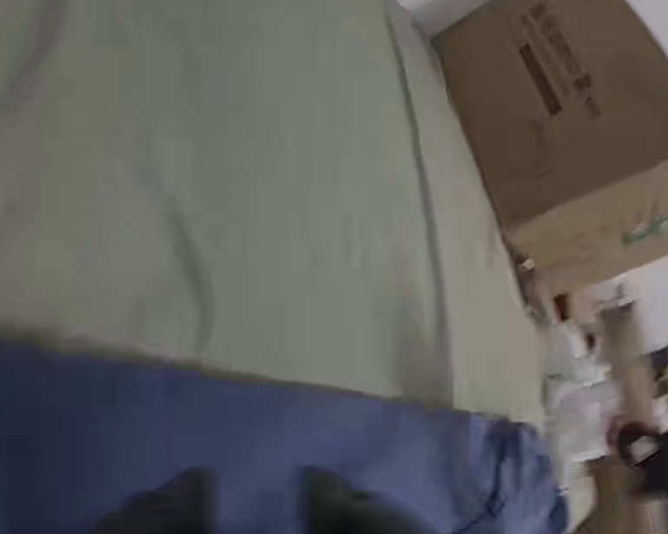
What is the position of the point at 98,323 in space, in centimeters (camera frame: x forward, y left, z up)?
(18.8, 9.7, -2.4)

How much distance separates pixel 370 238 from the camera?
432 millimetres

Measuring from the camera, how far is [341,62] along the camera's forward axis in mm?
548

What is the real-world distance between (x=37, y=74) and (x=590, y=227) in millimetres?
1057

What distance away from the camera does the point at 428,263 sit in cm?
53.5

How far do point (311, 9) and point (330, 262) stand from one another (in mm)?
352

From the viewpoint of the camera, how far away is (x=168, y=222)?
241 millimetres

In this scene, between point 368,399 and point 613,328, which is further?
point 613,328

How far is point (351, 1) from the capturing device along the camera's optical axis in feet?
2.340

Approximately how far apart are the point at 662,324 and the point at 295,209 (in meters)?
2.939

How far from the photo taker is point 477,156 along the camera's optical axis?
105.1cm

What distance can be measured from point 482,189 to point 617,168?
0.277m

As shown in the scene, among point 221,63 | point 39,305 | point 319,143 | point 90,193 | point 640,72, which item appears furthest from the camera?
point 640,72

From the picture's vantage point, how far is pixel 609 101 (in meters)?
0.897

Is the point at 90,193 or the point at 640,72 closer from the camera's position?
the point at 90,193

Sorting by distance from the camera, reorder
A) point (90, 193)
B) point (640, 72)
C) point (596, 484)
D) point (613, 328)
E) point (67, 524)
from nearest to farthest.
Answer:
1. point (67, 524)
2. point (90, 193)
3. point (640, 72)
4. point (596, 484)
5. point (613, 328)

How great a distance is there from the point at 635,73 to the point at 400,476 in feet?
3.158

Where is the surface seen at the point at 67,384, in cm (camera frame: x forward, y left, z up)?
(16.7, 10.1, -4.6)

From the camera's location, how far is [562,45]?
3.247 ft

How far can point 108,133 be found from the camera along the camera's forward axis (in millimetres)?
226

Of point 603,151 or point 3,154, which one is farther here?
point 603,151

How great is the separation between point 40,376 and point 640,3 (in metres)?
1.597

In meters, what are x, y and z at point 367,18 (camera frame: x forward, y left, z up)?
(0.743, -0.065, 0.403)
